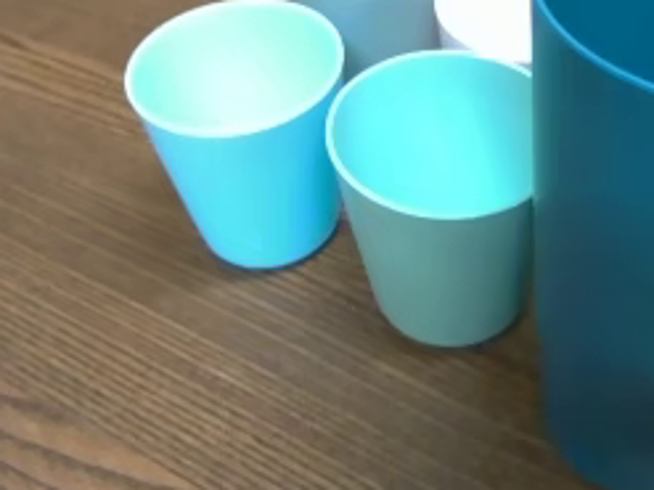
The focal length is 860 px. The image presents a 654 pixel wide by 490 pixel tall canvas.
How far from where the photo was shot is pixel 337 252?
347 millimetres

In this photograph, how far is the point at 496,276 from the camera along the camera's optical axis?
10.75 inches

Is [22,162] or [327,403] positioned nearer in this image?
[327,403]

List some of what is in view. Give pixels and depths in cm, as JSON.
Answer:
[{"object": "cups", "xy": [650, 393], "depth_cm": 21.7}]

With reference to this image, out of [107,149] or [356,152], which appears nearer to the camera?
[356,152]

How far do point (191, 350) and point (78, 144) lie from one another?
5.48 inches

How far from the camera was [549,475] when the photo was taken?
277 millimetres

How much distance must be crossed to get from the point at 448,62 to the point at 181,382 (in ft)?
0.483

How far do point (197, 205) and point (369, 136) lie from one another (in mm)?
69

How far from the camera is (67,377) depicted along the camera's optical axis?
12.77 inches

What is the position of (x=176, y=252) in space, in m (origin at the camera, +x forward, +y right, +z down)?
(0.358, -0.061, 0.002)

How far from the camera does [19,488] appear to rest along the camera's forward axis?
299mm

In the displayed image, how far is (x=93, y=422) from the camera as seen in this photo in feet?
1.021

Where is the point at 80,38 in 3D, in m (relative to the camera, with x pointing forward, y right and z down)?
(0.469, -0.133, -0.113)

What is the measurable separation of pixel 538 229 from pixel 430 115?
0.099m

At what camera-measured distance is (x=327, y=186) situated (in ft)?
1.049

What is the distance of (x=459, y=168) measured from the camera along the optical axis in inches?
12.46

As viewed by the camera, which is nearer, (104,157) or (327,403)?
(327,403)
